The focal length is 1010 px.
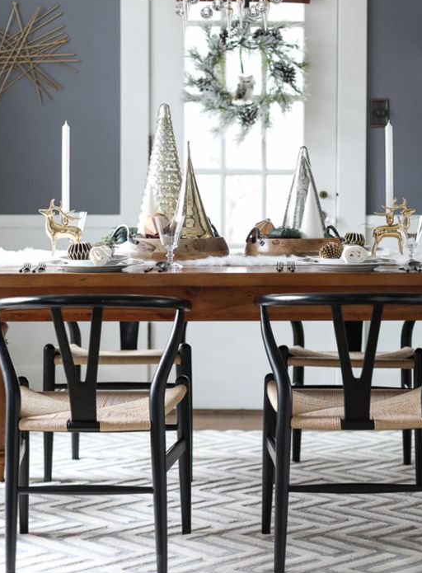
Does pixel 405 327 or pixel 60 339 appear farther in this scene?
pixel 405 327

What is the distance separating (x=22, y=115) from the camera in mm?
4730

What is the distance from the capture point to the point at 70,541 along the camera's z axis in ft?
9.52

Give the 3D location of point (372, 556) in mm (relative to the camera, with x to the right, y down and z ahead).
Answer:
(438, 731, 2762)

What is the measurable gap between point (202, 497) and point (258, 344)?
62.2 inches

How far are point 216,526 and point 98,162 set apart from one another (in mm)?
2234

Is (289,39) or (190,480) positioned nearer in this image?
(190,480)

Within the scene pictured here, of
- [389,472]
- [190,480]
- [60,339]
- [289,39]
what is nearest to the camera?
[60,339]

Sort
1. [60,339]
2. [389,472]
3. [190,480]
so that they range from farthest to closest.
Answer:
[389,472]
[190,480]
[60,339]

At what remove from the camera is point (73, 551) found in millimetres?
2813

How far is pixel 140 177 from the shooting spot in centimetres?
474

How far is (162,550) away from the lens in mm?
2607

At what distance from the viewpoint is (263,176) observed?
479cm

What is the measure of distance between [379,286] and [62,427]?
37.0 inches

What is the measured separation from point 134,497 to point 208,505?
28 cm

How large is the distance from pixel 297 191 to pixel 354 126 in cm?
154

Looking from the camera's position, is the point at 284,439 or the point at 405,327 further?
the point at 405,327

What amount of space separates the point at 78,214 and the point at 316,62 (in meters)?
1.98

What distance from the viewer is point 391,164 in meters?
2.95

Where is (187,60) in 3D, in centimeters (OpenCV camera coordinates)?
(-11, -107, 471)

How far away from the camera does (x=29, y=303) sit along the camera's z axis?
2.46 meters

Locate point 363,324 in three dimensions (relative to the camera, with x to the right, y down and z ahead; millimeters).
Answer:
(623, 154, 4098)

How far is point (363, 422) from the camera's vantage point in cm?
258
